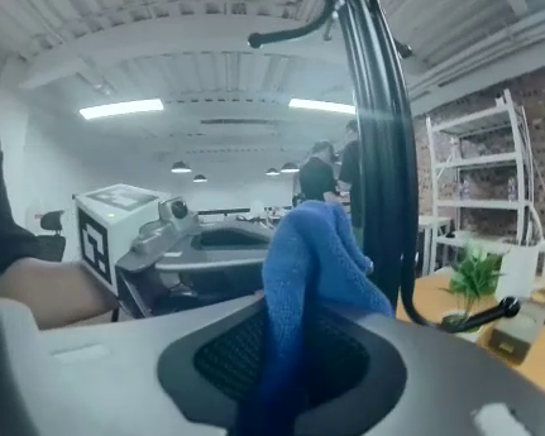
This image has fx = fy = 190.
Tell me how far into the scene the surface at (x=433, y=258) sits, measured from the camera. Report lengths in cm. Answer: Roughly 185.0 cm.
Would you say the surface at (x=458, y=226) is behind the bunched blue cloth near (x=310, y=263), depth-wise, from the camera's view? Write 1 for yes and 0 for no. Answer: 1
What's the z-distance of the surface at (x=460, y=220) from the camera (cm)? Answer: About 187.1 cm from the camera.
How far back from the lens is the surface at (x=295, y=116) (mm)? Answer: Somewhere near 3465 mm.
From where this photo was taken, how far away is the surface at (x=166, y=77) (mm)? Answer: Estimated at 2239 mm.
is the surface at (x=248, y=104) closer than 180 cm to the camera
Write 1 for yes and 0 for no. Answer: 0
